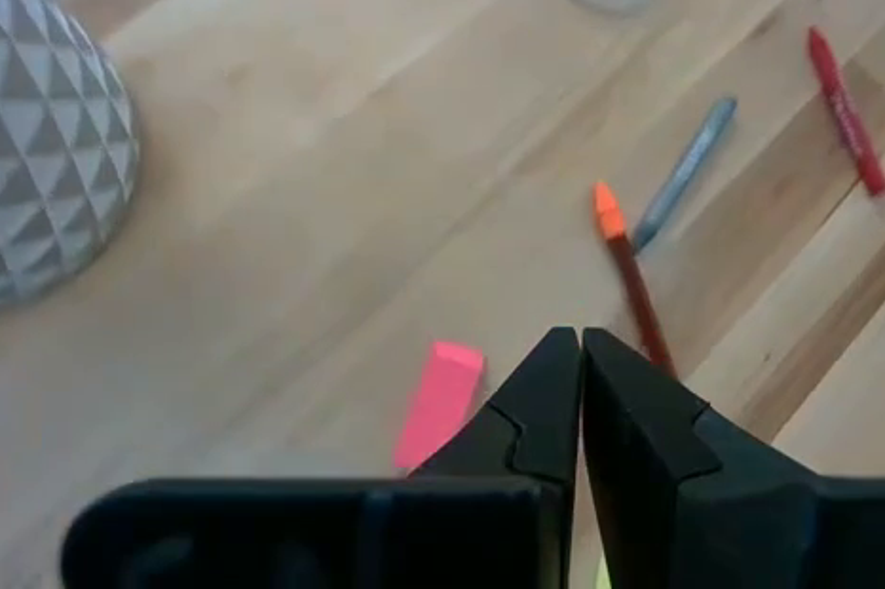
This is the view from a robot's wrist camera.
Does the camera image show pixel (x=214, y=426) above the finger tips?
No.
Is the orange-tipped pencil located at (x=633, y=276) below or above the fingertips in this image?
The orange-tipped pencil located at (x=633, y=276) appears above the fingertips in the image.
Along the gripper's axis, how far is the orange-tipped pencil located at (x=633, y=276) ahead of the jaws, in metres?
Roughly 0.14 m.
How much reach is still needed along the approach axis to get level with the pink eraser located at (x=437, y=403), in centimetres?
I'd say 11 cm.
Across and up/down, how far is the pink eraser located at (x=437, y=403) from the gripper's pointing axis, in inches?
To line the gripper up with the pink eraser located at (x=437, y=403) in its own frame, it should move 2 in to the left and 3 in down.
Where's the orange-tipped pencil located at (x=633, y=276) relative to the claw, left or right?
Right, as far as I can tell.
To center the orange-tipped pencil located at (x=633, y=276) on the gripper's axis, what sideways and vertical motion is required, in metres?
To center the orange-tipped pencil located at (x=633, y=276) on the tool axis, the gripper moves 0.03 m to the right and 0.04 m down.
